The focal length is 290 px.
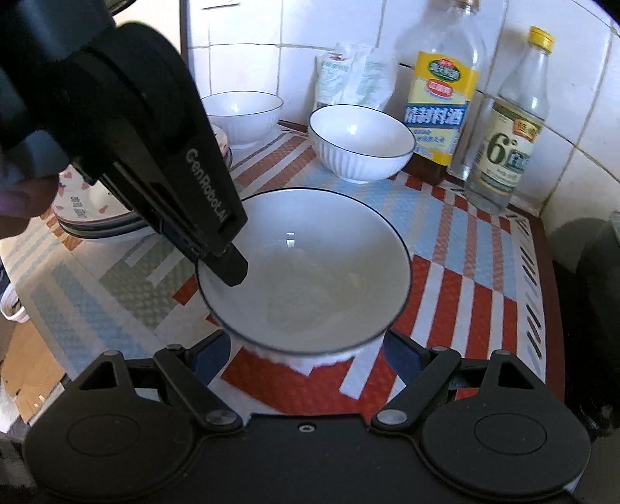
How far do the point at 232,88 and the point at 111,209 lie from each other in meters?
0.343

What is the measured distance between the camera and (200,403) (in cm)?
6.1

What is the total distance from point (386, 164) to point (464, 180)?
0.181 meters

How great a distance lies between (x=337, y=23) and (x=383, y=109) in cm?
14.5

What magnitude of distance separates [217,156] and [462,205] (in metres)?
0.325

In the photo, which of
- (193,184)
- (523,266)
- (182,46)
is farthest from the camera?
(182,46)

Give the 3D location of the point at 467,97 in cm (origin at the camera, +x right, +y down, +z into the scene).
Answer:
(17.6, -18.6, 23.7)

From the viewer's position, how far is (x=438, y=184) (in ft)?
1.084

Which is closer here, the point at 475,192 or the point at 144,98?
the point at 144,98

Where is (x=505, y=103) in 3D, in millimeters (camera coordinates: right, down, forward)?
(217, -180, 219)

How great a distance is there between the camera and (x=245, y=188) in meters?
0.292

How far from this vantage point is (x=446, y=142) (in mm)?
284

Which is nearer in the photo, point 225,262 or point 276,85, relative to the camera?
point 225,262

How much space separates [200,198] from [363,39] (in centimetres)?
37.5

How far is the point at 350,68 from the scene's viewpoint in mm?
315

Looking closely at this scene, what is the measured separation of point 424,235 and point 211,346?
23.0 cm

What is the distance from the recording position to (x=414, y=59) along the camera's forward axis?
283 millimetres

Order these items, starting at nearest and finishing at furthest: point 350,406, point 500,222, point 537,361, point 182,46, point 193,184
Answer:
point 193,184 < point 350,406 < point 537,361 < point 500,222 < point 182,46

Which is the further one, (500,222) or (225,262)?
(500,222)

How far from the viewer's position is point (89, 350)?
15.9 centimetres

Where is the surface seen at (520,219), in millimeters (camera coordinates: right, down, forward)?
(294, -67, 311)

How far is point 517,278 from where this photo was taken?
0.240 metres

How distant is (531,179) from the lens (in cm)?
30.1
